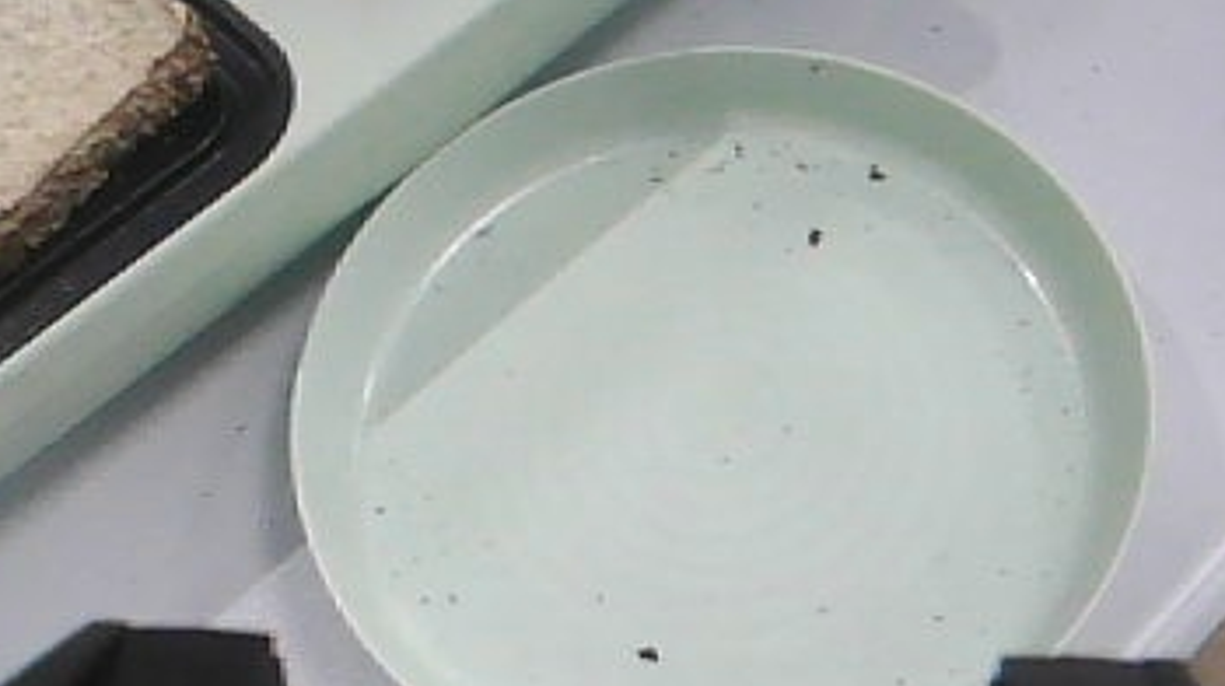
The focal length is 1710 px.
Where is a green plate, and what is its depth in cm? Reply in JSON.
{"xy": [722, 400], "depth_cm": 38.6}
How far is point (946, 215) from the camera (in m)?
0.405
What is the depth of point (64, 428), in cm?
37.0
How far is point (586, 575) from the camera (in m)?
0.367
